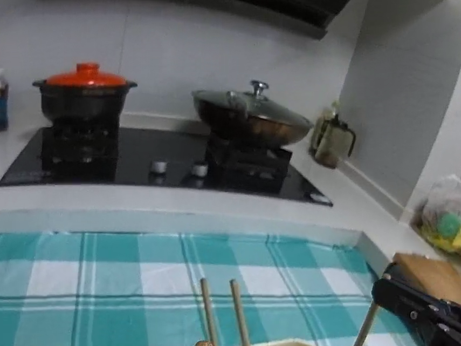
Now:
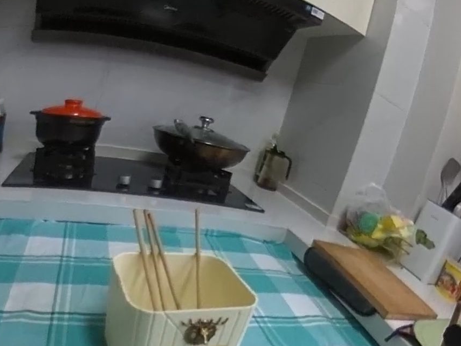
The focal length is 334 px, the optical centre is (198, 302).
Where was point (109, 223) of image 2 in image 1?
[141, 231]
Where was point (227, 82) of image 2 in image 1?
[278, 39]
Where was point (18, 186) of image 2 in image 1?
[21, 184]
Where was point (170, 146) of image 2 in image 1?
[215, 118]
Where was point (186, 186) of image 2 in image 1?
[234, 168]
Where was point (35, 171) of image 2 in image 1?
[43, 158]
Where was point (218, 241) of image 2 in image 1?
[282, 251]
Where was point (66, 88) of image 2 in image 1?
[78, 49]
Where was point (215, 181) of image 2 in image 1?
[271, 161]
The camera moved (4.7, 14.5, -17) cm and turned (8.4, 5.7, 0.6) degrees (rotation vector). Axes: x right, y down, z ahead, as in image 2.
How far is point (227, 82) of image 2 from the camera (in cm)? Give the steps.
Match in image 1: (278, 39)
Lens distortion: too large to triangulate
Depth ~ 110.8 cm
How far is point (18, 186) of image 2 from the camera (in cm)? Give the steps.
Match in image 1: (21, 184)
Lens distortion: too large to triangulate
Depth ~ 70.8 cm
